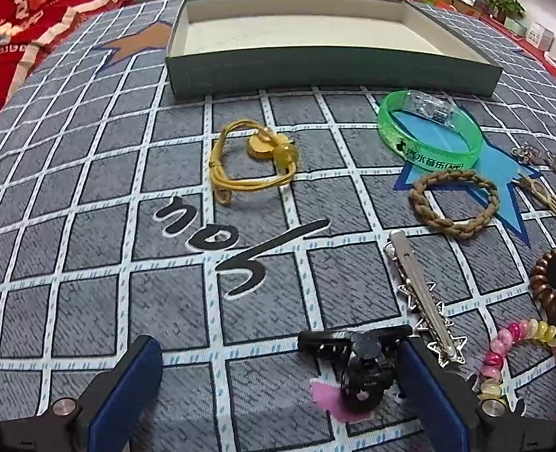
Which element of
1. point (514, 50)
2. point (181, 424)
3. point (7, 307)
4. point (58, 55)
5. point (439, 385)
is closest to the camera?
point (439, 385)

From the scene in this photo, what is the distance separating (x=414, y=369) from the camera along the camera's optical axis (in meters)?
0.092

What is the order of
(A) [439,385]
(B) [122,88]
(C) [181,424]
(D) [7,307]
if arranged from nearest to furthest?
(A) [439,385]
(C) [181,424]
(D) [7,307]
(B) [122,88]

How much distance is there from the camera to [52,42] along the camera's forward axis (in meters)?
0.895

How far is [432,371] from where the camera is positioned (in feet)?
0.277

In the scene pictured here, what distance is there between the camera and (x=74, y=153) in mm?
190

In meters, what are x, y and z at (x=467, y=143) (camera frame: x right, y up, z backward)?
(0.135, 0.061, -0.202)

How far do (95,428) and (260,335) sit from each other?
72 mm

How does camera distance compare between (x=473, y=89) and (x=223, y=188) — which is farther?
(x=473, y=89)

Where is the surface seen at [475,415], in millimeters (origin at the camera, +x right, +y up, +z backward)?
(51, -47, -62)

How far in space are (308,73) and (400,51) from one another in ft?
0.242

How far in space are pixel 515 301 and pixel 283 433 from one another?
125mm

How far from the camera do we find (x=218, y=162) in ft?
0.548

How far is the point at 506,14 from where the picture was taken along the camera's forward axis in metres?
1.556

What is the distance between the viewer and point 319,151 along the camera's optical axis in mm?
185

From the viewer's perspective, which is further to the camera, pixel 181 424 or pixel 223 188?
pixel 223 188

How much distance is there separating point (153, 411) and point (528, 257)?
0.198 meters

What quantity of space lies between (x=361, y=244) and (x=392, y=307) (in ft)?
0.108

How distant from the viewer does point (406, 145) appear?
18.0 cm

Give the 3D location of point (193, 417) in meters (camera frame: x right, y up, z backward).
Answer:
(-0.030, -0.067, -0.099)

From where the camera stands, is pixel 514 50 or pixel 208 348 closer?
pixel 208 348

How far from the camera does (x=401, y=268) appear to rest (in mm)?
134

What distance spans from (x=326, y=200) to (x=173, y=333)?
0.312 ft
